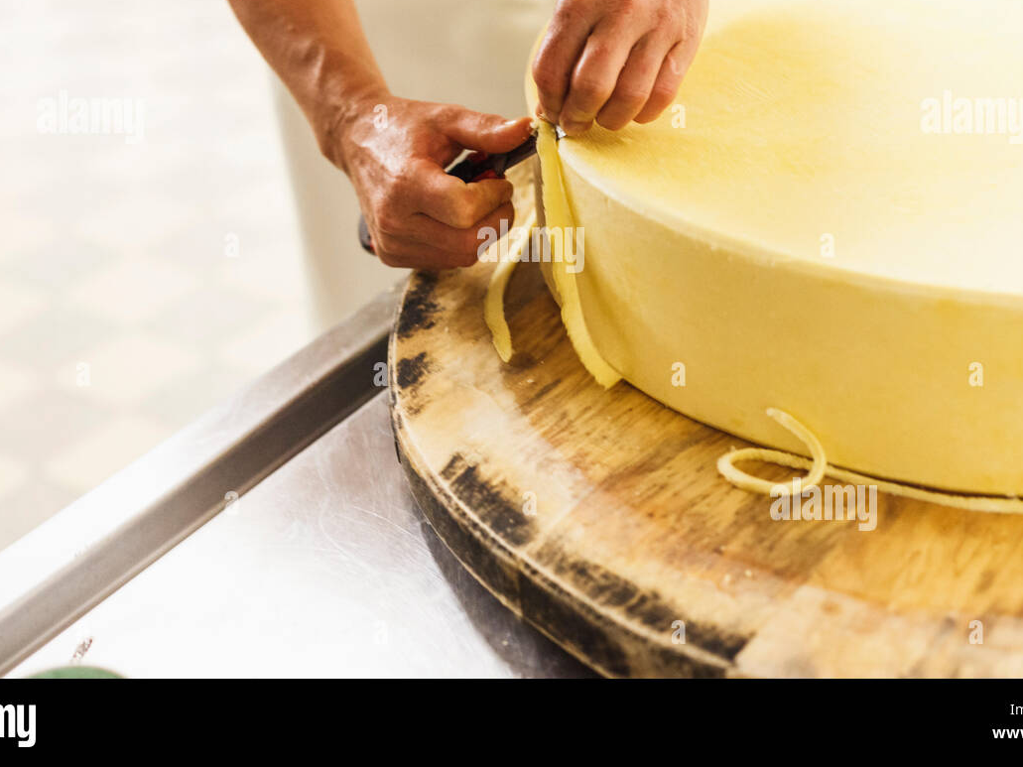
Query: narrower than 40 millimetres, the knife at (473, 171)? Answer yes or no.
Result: yes
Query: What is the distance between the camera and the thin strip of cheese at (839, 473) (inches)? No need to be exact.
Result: 41 inches
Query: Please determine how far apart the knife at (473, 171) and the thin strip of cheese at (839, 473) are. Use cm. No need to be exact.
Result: 31 centimetres
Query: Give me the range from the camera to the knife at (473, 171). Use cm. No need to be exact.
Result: 117 centimetres
